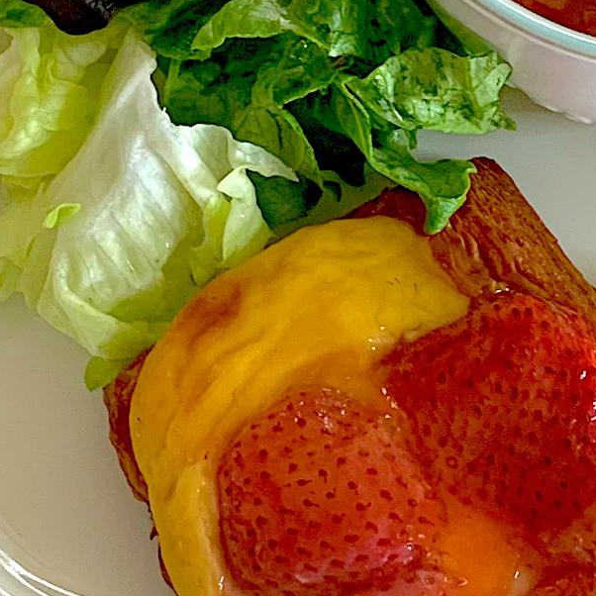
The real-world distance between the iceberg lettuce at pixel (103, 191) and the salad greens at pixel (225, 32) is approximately 4.0 cm.
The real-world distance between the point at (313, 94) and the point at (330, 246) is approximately 2.8 cm.
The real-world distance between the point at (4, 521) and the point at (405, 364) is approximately 8.2 cm.
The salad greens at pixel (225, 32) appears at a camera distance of 45.8 cm.
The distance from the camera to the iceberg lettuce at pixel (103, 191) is 47.1 cm.
